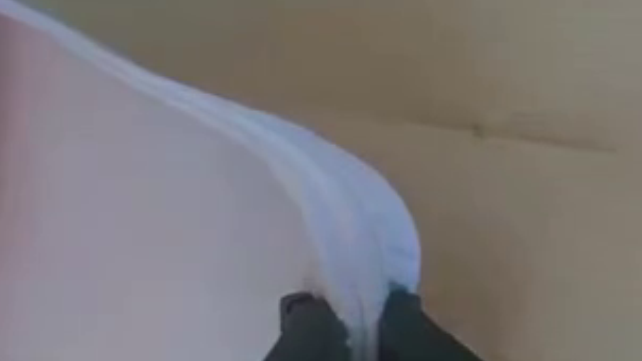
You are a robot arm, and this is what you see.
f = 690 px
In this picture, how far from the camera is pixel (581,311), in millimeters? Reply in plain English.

Pixel (581,311) is at a depth of 139 mm.

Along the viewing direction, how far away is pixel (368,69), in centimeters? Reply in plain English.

The z-distance from the camera to pixel (368,69) is 18.9 cm.

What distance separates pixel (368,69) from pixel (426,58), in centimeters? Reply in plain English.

The 3D distance between pixel (368,69) and pixel (426,58) comes to 1.6 cm.

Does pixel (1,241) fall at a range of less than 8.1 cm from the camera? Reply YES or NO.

NO

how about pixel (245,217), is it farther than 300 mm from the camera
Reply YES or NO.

NO

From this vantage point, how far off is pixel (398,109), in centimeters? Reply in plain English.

Looking through the camera, pixel (398,109) is about 17.9 cm away.

